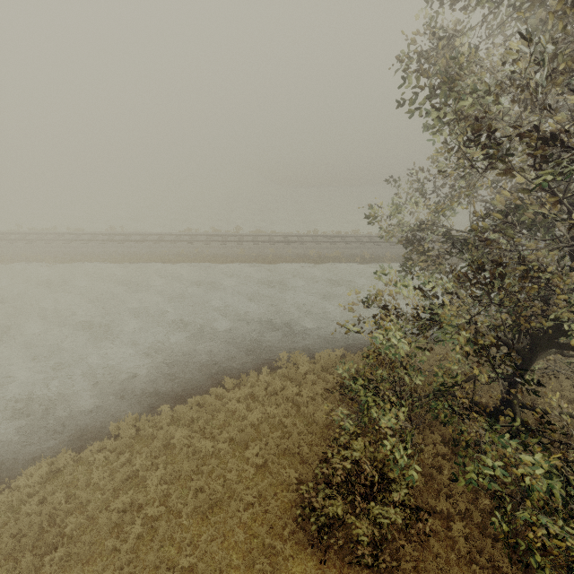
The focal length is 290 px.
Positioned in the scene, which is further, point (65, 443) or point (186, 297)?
point (186, 297)

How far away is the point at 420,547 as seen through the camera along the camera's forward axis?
25.8 feet

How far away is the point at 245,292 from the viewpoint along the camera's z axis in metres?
19.9

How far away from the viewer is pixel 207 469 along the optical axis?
9422 millimetres

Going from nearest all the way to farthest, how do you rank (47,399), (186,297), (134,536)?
1. (134,536)
2. (47,399)
3. (186,297)

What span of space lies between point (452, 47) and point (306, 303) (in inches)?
583

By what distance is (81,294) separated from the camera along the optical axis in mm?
18953

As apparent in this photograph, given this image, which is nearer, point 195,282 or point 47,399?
point 47,399

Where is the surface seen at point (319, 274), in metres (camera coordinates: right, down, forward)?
(2.61, -0.96, 22.86)

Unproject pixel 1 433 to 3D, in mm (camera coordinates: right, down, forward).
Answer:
(-10435, 5357, 10484)

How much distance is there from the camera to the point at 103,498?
855cm

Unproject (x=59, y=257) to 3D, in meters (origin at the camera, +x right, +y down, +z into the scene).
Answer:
(-17.84, -2.29, 22.52)

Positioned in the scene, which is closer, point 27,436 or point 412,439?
point 412,439

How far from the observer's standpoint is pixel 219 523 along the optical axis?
27.3ft

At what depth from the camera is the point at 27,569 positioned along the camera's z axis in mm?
7172

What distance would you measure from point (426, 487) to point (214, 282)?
1663 centimetres

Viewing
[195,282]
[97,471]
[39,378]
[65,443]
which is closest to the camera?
[97,471]
